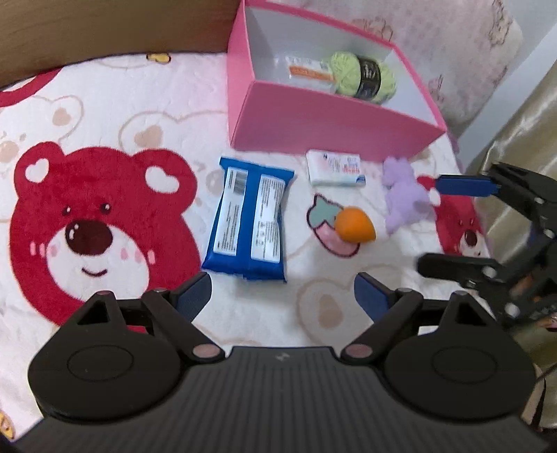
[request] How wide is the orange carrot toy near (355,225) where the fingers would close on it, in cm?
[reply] 4.6cm
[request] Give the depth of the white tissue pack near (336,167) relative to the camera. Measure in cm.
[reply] 32.0cm
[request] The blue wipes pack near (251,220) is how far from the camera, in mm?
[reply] 261mm
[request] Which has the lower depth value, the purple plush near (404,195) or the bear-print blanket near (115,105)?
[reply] the bear-print blanket
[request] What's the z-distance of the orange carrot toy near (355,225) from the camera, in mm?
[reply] 292mm
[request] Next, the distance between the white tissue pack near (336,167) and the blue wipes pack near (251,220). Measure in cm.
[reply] 13.2cm
